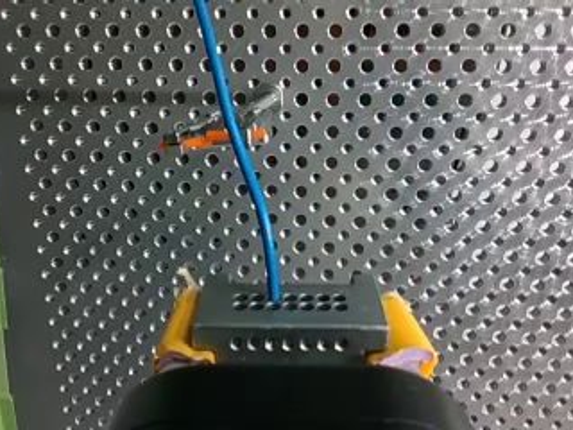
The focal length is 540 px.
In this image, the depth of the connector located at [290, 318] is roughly 11.8 cm.
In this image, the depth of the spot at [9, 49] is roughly 35.7 cm.
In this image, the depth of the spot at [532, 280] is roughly 36.2 cm.
